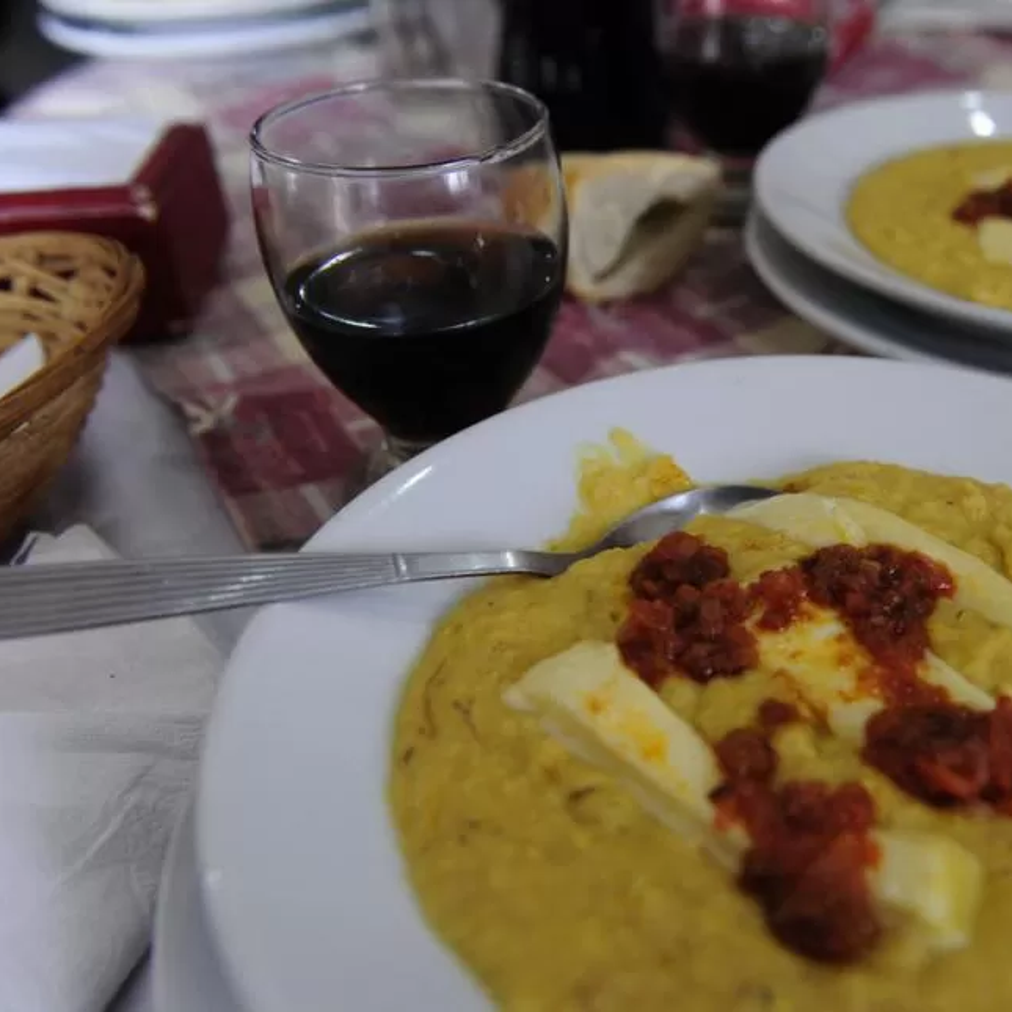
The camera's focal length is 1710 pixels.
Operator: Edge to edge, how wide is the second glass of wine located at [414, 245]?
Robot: approx. 7.3 cm
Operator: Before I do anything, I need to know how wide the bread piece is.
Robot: approx. 5.6 cm
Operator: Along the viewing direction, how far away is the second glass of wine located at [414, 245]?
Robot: approx. 42.1 cm
